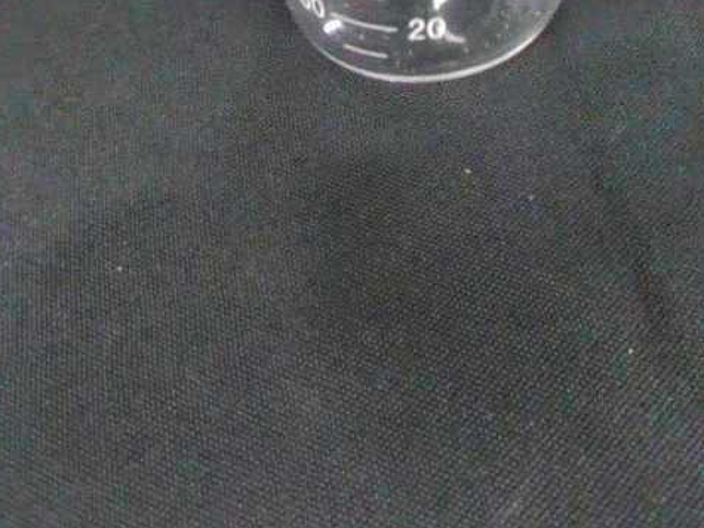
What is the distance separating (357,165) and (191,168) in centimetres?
2.7

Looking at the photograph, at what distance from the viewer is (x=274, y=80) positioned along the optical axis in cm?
15.7

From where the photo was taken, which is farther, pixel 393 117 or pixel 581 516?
pixel 393 117

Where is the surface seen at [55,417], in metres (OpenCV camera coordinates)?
(-0.042, 0.022, 0.128)

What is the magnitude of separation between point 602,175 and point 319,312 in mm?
49

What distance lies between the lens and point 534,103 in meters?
0.150

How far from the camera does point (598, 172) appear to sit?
143mm

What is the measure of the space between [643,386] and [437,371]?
1.09 inches

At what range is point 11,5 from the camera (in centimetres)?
17.1

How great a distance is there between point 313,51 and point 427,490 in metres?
0.080

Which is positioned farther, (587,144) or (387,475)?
(587,144)

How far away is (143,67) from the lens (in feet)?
0.527

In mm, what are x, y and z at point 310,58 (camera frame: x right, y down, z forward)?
(-7, -36, 159)

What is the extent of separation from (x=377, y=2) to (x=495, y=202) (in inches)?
1.44

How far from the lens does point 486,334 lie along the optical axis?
0.426ft

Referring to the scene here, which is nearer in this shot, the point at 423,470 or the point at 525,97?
the point at 423,470

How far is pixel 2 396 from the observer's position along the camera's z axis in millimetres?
130

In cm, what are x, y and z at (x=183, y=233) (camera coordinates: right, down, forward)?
(-2.7, -0.5, 14.2)

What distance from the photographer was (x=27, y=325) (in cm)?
13.6

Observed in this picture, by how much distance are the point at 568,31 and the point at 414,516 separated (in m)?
0.088

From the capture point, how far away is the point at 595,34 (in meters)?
0.157
